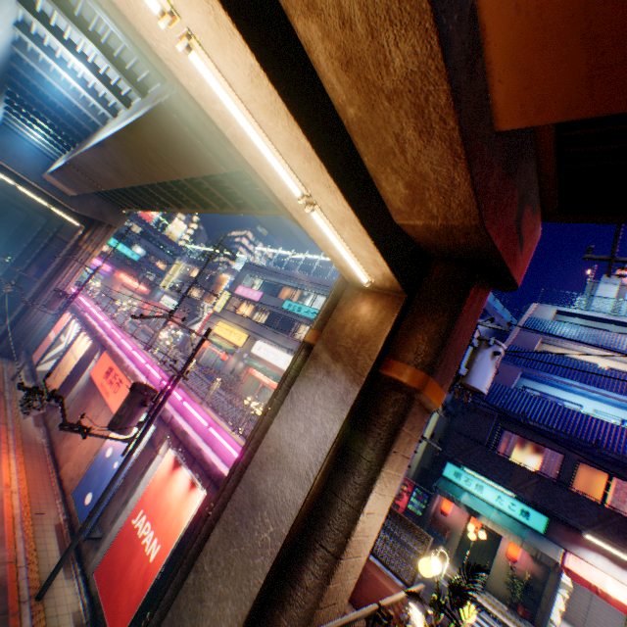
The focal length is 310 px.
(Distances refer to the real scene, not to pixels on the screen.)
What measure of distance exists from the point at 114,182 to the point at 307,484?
1704 cm

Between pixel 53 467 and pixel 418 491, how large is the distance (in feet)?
63.3

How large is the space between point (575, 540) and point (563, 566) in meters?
1.33

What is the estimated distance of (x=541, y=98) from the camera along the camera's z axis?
351cm

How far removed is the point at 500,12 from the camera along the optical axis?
3053 millimetres

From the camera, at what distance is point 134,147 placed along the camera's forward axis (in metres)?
10.5

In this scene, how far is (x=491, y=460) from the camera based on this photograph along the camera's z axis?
14531mm

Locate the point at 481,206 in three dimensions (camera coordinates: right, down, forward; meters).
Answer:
(2.30, -1.47, 4.29)

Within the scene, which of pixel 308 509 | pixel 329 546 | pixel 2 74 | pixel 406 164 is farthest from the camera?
pixel 2 74

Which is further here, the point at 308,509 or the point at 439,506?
the point at 439,506

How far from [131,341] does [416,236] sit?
62.1ft

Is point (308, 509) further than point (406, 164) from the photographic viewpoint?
Yes

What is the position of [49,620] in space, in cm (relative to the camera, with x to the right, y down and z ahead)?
(-805, 937, 956)

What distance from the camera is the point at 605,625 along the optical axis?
1507 centimetres

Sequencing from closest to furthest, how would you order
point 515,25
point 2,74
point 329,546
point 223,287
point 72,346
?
point 515,25, point 329,546, point 2,74, point 72,346, point 223,287

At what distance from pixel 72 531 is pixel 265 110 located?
1733 cm

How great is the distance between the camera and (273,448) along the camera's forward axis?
6348mm

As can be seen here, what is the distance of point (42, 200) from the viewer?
1024 inches

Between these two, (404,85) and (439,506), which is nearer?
(404,85)

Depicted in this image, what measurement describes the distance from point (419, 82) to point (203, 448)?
11550 mm

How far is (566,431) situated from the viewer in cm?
1375

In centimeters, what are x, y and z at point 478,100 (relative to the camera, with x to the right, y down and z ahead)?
(186, -240, 353)

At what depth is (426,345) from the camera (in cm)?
604
